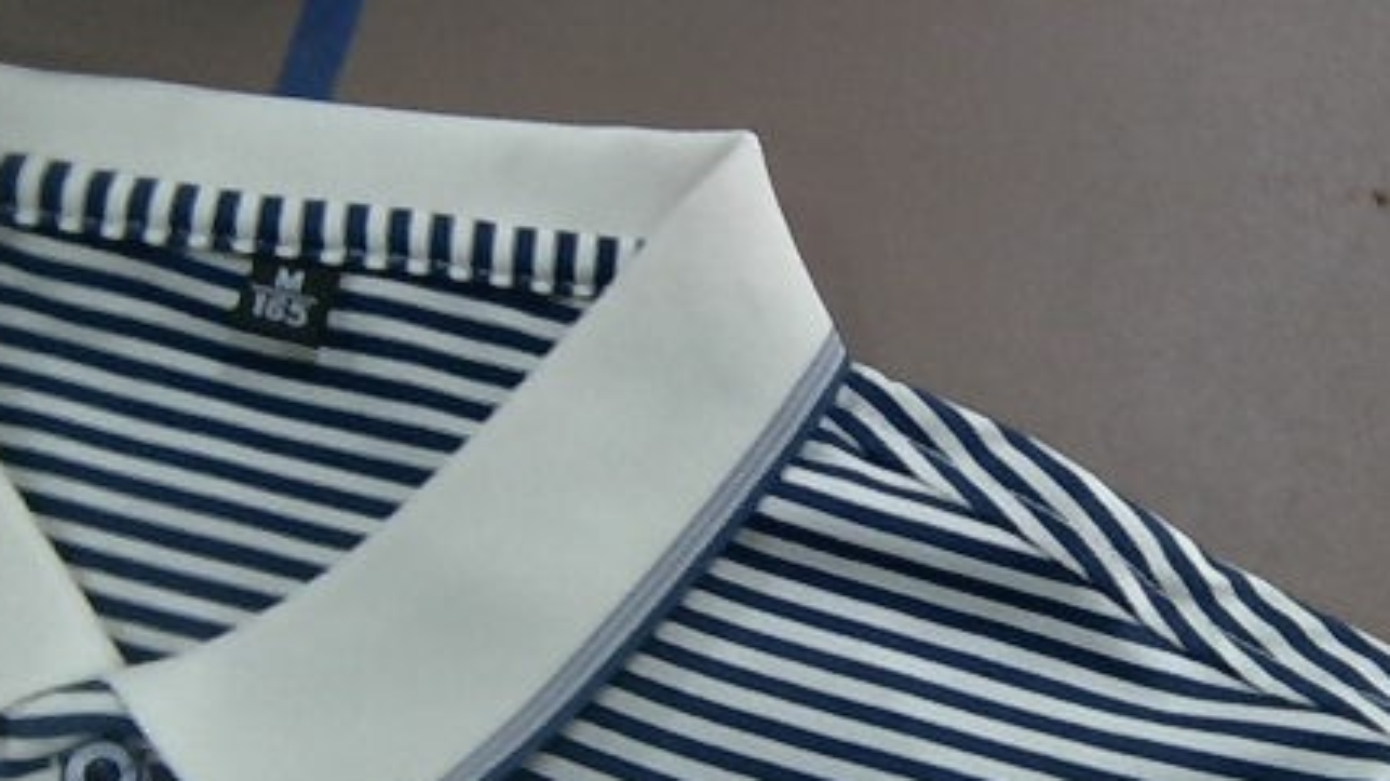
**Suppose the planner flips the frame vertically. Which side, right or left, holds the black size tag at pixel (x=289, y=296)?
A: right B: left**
B: left

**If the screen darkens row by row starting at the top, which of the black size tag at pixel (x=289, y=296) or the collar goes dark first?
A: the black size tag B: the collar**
A: the black size tag

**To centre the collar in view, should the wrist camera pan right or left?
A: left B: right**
A: left

